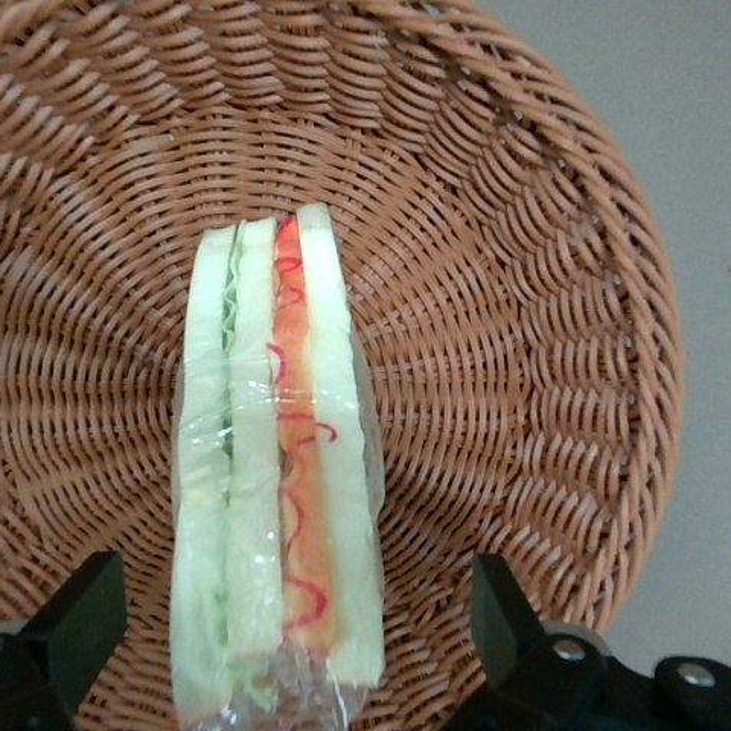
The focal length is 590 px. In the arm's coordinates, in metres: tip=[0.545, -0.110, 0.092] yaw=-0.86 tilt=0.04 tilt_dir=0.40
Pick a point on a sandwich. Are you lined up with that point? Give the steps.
Sandwich: at (274, 459)
Going straight down, the gripper lands at: (303, 562)
Offset right in the image ~ -0.005 m
Offset up in the image ~ 0.032 m
Image right, in the arm's axes = (cos(yaw), sin(yaw)) = (cos(-0.86), sin(-0.86)) = (0.652, -0.758)
Image up, in the arm's axes = (-sin(yaw), cos(yaw)) = (0.758, 0.652)
Move = offset right * image right + offset up * image up = -0.005 * (0.652, -0.758) + 0.032 * (0.758, 0.652) = (0.021, 0.025) m
Goal = tip + move = (0.545, -0.110) + (0.021, 0.025) = (0.566, -0.085) m
Distance to move = sqrt(0.021**2 + 0.025**2) = 0.033 m
Lined up (within 0.02 m)? 0.033 >= 0.02, so no
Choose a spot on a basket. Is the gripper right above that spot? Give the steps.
Basket: at (40, 305)
Going straight down, the gripper lands at: (303, 562)
Offset right in the image ~ -0.105 m
Offset up in the image ~ 0.072 m
Image right, in the arm's axes = (cos(yaw), sin(yaw)) = (cos(-0.86), sin(-0.86)) = (0.652, -0.758)
Image up, in the arm's axes = (-sin(yaw), cos(yaw)) = (0.758, 0.652)
Move = offset right * image right + offset up * image up = -0.105 * (0.652, -0.758) + 0.072 * (0.758, 0.652) = (-0.014, 0.127) m
Goal = tip + move = (0.545, -0.110) + (-0.014, 0.127) = (0.531, 0.017) m
Distance to move = sqrt((-0.014)**2 + 0.127**2) = 0.128 m
Lined up (within 0.02 m)? 0.128 >= 0.02, so no
